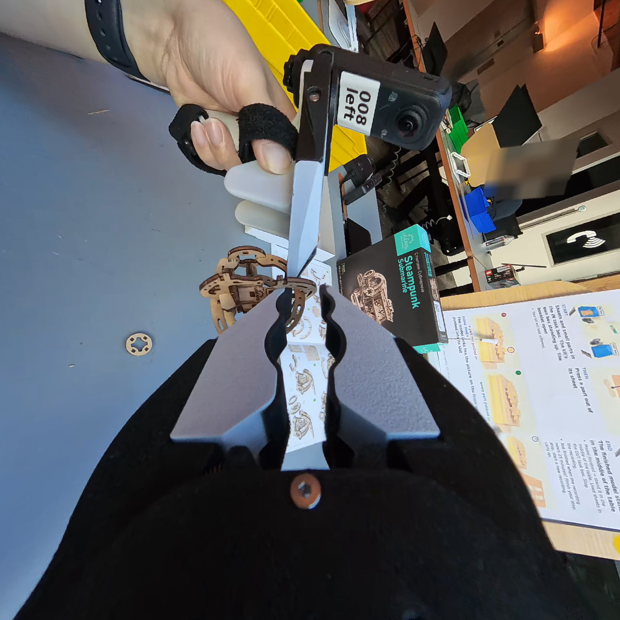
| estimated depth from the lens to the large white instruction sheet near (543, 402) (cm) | 36 |
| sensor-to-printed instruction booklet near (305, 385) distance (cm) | 38 |
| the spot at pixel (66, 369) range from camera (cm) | 21 |
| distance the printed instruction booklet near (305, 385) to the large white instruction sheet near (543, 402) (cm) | 33 |
